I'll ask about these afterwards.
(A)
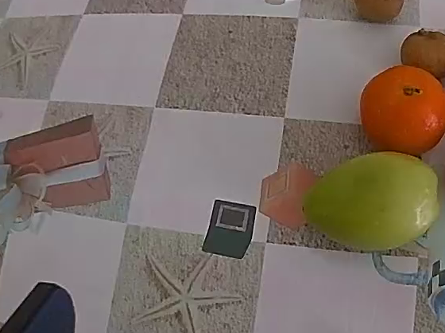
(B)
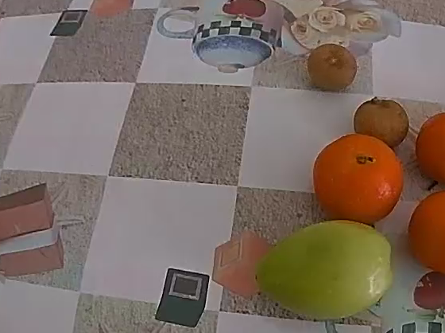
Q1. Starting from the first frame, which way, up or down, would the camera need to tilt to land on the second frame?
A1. up

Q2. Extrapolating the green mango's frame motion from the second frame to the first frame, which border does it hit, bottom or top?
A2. top

